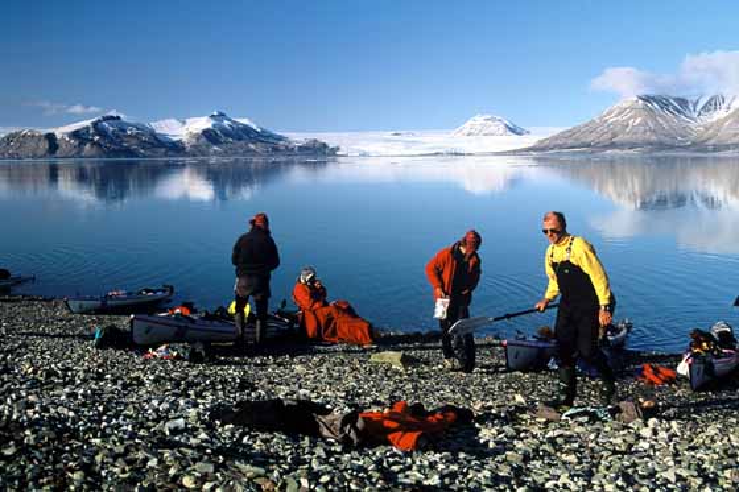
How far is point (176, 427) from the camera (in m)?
7.227
